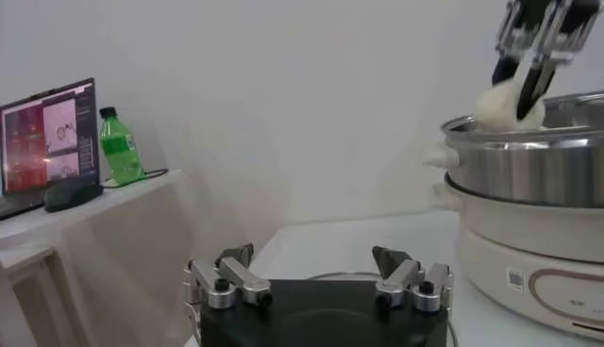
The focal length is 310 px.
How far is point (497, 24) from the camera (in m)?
0.582
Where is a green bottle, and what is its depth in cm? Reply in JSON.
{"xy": [121, 146], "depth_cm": 66.2}
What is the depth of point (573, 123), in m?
0.460
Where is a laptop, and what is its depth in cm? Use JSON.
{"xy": [47, 131], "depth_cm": 80.1}
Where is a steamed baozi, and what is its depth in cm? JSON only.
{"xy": [500, 107], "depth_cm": 35.1}
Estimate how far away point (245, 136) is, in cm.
80.7
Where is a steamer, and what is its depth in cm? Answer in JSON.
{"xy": [528, 170], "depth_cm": 30.0}
